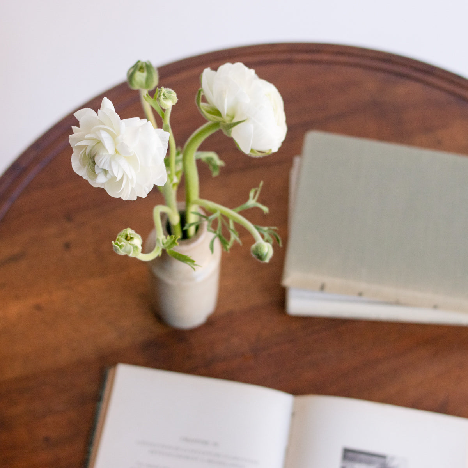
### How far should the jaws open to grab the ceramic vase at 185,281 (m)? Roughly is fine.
around 0.05 metres

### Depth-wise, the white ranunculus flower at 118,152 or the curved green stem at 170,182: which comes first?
the white ranunculus flower

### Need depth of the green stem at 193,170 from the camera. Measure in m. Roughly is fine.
around 0.55 metres

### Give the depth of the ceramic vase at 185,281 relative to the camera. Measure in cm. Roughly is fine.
around 62 centimetres

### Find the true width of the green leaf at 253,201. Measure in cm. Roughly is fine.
around 2 centimetres

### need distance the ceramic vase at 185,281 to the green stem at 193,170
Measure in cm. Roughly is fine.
around 10 centimetres

